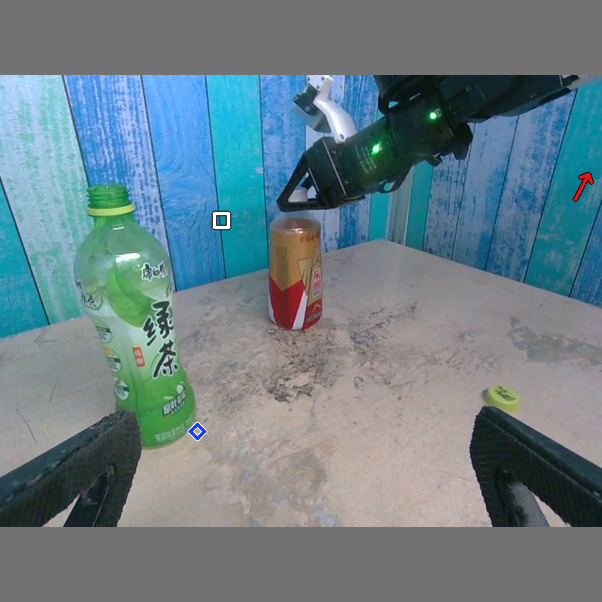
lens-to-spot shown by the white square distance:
25 inches
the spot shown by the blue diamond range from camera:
13 inches
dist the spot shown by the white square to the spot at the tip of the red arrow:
24 inches
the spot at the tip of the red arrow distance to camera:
23 inches
